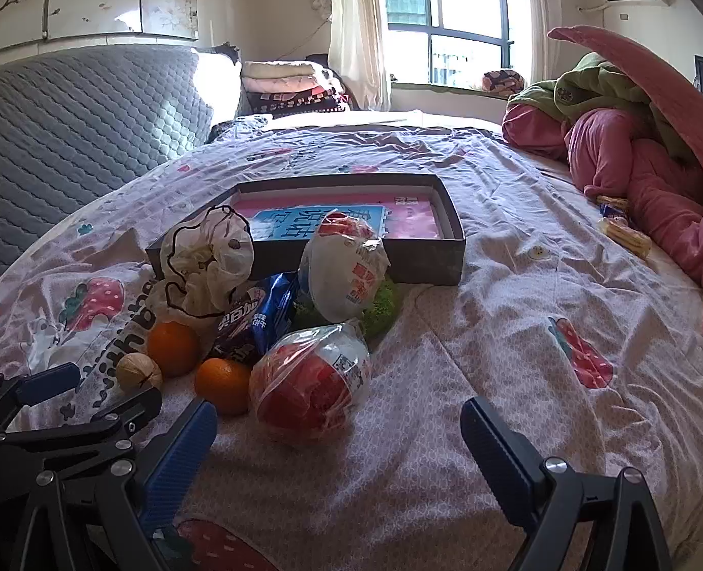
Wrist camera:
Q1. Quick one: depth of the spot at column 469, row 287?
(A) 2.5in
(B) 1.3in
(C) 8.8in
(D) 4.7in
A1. C

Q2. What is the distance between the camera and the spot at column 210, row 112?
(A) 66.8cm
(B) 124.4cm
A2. B

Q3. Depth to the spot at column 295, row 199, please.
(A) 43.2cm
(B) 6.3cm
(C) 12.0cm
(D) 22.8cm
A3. A

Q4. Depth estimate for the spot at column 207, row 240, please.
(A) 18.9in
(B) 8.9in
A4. B

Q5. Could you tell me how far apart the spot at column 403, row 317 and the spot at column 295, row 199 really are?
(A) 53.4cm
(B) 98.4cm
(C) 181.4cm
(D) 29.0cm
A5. D

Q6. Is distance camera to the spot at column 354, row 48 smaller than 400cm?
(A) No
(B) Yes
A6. B

